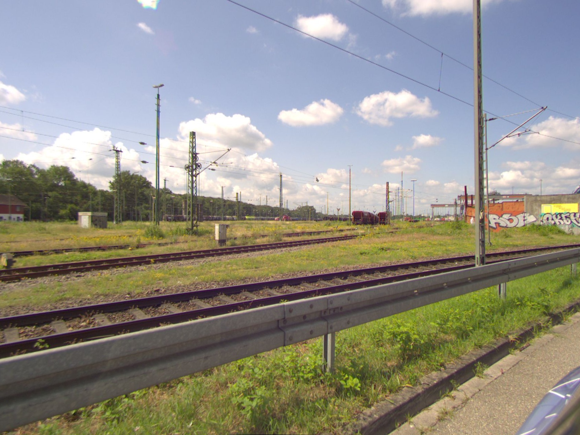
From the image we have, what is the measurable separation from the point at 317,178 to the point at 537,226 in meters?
23.2

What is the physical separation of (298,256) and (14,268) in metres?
10.2

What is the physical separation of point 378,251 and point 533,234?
22.5 metres

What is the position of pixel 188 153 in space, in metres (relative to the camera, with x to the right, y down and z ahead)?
(-8.94, -5.41, 31.13)

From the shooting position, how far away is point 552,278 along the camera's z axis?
760cm

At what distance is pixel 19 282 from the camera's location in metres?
9.48

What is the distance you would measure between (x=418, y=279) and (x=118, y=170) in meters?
56.7

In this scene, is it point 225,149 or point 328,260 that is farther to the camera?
point 225,149

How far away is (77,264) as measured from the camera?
1264 centimetres

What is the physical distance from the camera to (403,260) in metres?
14.4

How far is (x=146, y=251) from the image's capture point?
1788 cm

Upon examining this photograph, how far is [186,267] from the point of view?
11403 mm

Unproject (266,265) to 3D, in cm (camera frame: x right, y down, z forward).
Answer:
(-80, 158, 1230)

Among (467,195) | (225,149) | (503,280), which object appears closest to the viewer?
(503,280)

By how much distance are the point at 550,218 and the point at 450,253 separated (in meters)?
28.5

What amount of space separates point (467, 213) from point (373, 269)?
1589 inches

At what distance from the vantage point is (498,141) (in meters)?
21.1

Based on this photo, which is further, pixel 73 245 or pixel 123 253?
pixel 73 245

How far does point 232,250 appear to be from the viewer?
19.8m

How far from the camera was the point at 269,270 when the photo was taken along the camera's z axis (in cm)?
1114

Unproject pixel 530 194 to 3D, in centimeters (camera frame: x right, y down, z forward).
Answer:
(2539, -232, 3948)

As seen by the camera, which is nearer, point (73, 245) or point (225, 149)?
point (73, 245)

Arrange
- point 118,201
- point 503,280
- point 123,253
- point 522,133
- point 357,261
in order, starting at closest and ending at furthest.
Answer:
point 503,280, point 357,261, point 123,253, point 522,133, point 118,201
